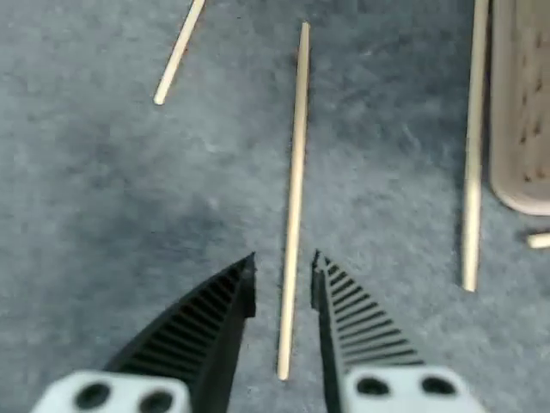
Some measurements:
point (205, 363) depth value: 3.4 inches
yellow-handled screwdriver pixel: not in this picture
